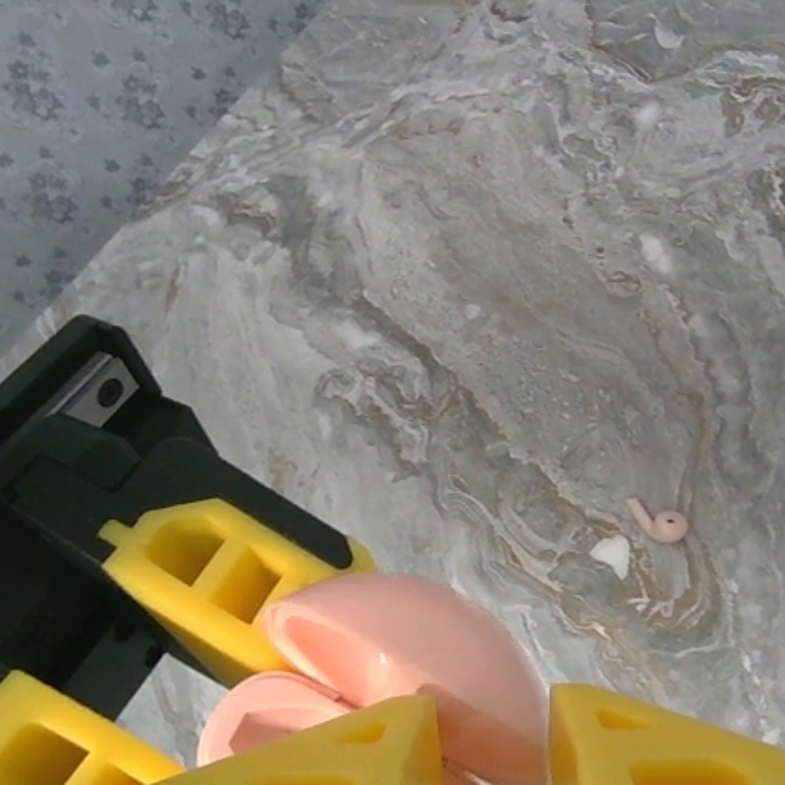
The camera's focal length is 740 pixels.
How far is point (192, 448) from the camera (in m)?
0.127
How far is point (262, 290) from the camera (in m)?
0.534
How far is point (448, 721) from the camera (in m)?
0.099
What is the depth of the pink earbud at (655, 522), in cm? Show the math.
Actual size ≈ 2.7 cm
Endpoints: (632, 515), (686, 532)
Apparent size = √((686 - 632)² + (532 - 515)²) = 57 px
Distance = focal length · actual size / apparent size = 740 · 2.7 / 57 = 35.1 cm
